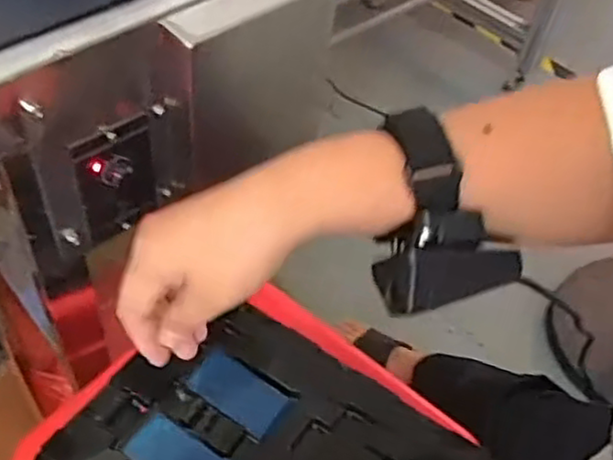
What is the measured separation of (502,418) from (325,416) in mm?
221

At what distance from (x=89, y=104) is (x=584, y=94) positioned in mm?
275

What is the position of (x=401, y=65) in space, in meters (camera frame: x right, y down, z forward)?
(0.220, -0.399, 1.761)

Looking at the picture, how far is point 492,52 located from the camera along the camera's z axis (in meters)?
1.759

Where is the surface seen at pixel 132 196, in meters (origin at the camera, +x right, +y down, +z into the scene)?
(-0.134, -0.025, 0.516)

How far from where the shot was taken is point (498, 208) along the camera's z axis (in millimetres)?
362

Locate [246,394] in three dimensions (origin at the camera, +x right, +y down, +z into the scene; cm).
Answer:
(-5.0, 13.2, 54.8)

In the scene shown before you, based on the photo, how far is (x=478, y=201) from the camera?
1.176ft

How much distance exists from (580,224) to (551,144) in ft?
0.162

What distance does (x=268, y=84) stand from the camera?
62.16 inches

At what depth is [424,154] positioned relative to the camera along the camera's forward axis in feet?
1.173

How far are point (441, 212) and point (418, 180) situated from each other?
0.74 inches

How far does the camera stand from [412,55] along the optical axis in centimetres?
177.0

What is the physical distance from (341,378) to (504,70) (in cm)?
135.7

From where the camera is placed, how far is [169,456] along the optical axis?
507 mm

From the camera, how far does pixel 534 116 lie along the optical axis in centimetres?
34.7

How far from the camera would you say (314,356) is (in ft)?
1.889

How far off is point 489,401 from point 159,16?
1.597 feet
